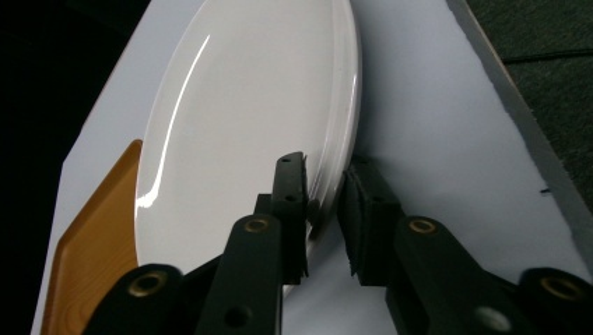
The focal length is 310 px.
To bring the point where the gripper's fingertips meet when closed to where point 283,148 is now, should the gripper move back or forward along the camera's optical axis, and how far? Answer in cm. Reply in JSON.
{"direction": "forward", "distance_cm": 2.9}

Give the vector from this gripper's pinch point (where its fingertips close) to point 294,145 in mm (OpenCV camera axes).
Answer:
(-9, -16, 22)

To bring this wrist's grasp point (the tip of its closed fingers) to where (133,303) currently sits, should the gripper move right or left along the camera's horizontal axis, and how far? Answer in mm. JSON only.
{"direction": "left", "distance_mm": 36}

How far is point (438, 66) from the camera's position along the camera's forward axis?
102mm

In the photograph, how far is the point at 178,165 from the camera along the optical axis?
0.705 feet

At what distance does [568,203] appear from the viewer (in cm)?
7.6

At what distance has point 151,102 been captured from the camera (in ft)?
1.041

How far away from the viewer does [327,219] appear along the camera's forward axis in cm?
8.8

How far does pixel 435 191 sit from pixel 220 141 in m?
0.131

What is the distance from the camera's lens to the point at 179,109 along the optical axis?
22.5cm

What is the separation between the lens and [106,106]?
0.472 m

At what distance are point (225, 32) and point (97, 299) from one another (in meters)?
0.301

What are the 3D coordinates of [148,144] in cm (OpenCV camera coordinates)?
(-11.1, -1.7, 22.9)

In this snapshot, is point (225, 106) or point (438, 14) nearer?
point (438, 14)

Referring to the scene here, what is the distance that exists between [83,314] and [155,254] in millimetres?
233

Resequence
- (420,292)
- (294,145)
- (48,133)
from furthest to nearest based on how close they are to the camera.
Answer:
1. (48,133)
2. (294,145)
3. (420,292)

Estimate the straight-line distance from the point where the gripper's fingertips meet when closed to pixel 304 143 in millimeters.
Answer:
23

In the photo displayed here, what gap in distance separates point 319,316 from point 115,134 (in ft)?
1.286

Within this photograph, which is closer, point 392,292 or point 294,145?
point 392,292

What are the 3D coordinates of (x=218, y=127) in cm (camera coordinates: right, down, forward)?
(-4.8, -2.5, 19.1)

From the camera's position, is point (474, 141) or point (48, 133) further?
point (48, 133)

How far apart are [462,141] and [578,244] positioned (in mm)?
37

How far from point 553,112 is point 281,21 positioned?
2.604ft

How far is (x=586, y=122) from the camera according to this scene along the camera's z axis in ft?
2.106

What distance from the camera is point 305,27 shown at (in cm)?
13.9

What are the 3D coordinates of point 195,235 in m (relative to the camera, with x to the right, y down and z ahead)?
(-0.060, 0.041, 0.182)

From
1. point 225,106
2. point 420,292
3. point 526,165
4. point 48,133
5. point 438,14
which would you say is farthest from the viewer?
point 48,133
